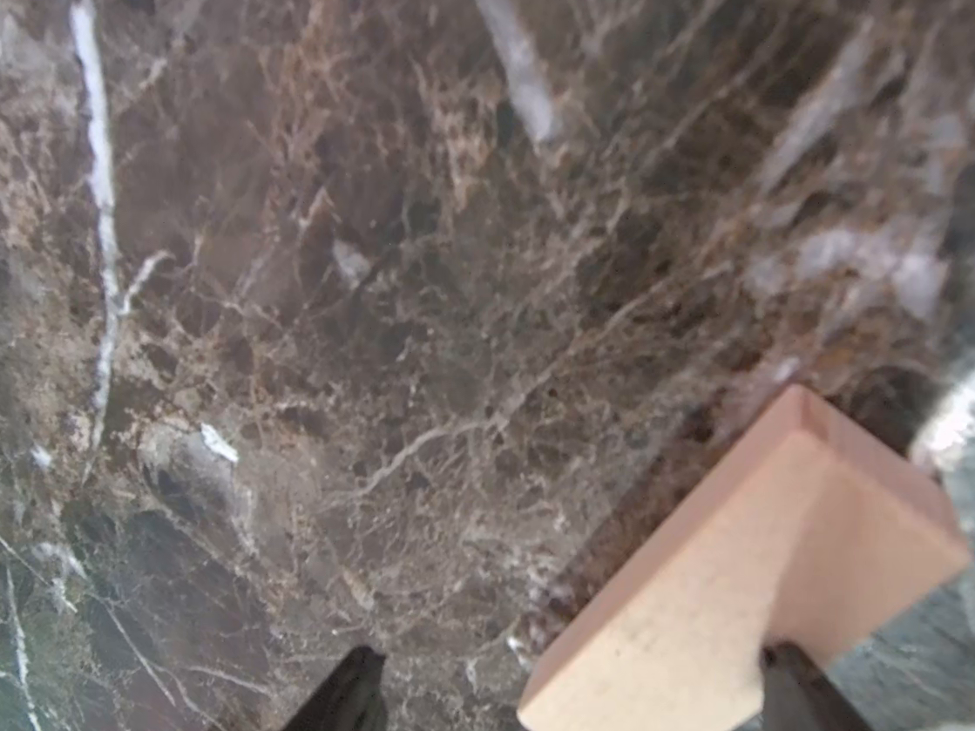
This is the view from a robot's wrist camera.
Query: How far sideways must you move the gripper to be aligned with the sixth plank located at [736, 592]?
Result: 2.5cm to the right
